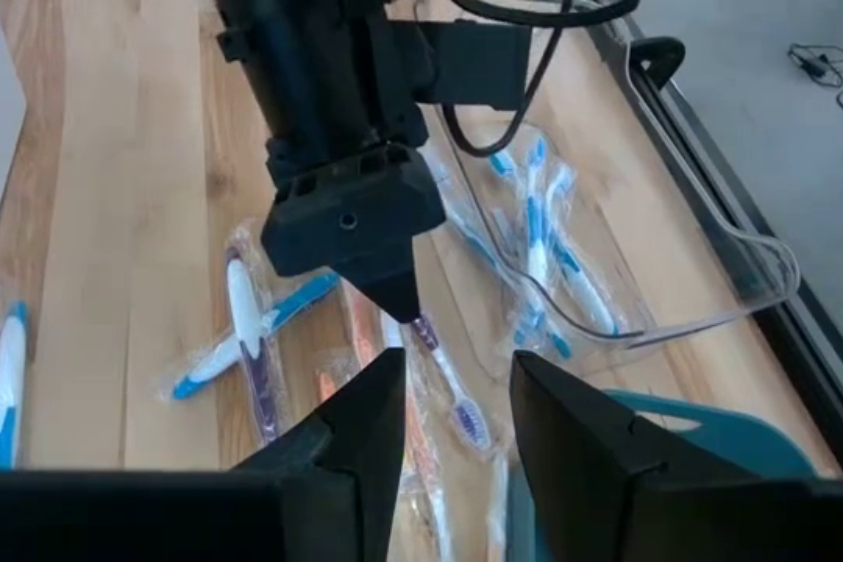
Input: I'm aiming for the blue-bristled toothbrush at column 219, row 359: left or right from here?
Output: The answer is left.
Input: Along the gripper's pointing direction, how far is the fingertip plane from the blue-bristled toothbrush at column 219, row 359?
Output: 151 mm along the approach axis.
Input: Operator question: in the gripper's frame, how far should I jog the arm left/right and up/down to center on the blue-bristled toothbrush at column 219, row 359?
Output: Move the gripper 117 mm to the left and 82 mm down.
